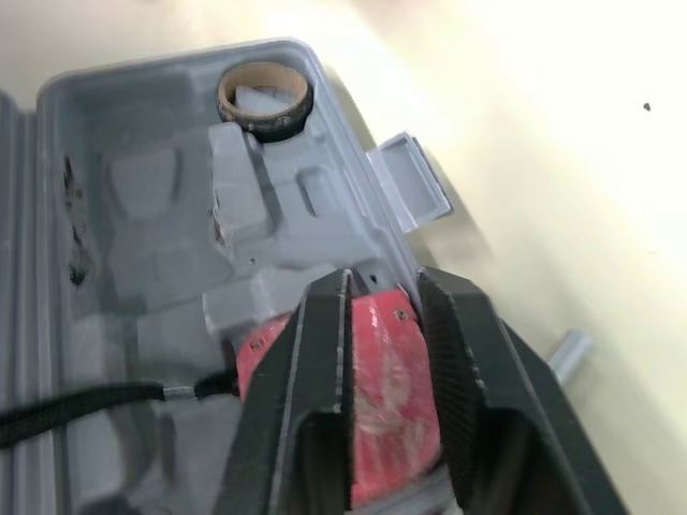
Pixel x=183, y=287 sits 15 centimeters from the camera.
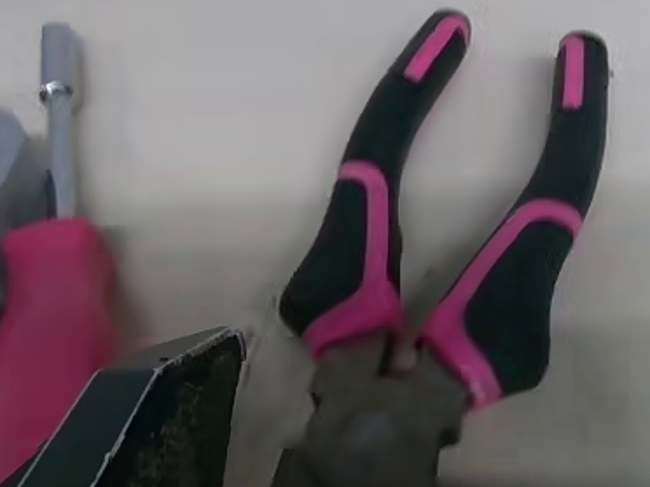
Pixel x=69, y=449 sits 6 centimeters from the camera.
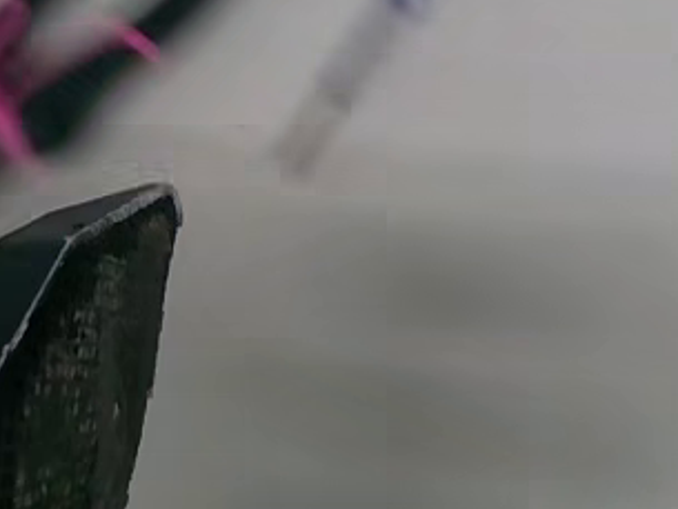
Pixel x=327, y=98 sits 21 centimeters from the camera.
